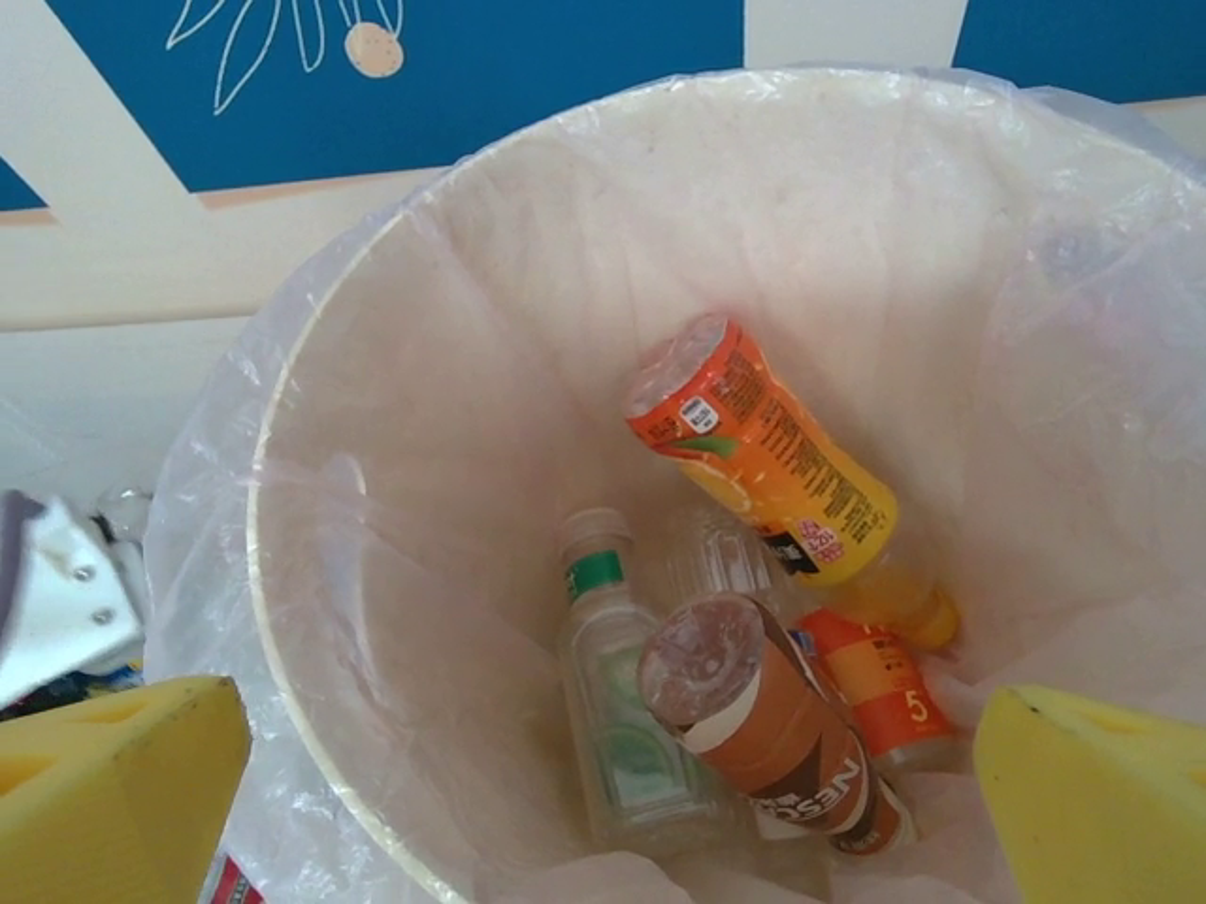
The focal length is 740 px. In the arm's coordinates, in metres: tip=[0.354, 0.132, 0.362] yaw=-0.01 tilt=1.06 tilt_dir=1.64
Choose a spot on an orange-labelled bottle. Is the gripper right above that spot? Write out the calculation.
Orange-labelled bottle: pixel (764, 452)
Where the gripper would land: (692, 870)
Offset right in the picture ~ 0.043 m
Offset up in the picture ~ 0.149 m
Picture right, in the arm's axes = (cos(yaw), sin(yaw)) = (cos(-0.01), sin(-0.01)) = (1.000, -0.010)
Picture up, in the arm's axes = (-sin(yaw), cos(yaw)) = (0.010, 1.000)
Move = offset right * picture right + offset up * picture up = 0.043 * (1.000, -0.010) + 0.149 * (0.010, 1.000) = (0.044, 0.149) m
Goal = tip + move = (0.354, 0.132) + (0.044, 0.149) = (0.398, 0.281) m
Distance to move = sqrt(0.044**2 + 0.149**2) = 0.155 m
Lined up (within 0.02 m)? 0.155 >= 0.02, so no
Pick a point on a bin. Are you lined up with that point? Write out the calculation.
Bin: pixel (283, 490)
Where the gripper would land: (692, 870)
Offset right in the picture ~ -0.094 m
Offset up in the picture ~ 0.073 m
Picture right, in the arm's axes = (cos(yaw), sin(yaw)) = (cos(-0.01), sin(-0.01)) = (1.000, -0.010)
Picture up, in the arm's axes = (-sin(yaw), cos(yaw)) = (0.010, 1.000)
Move = offset right * picture right + offset up * picture up = -0.094 * (1.000, -0.010) + 0.073 * (0.010, 1.000) = (-0.093, 0.074) m
Goal = tip + move = (0.354, 0.132) + (-0.093, 0.074) = (0.261, 0.206) m
Distance to move = sqrt((-0.093)**2 + 0.074**2) = 0.119 m
Lined up (within 0.02 m)? 0.119 >= 0.02, so no
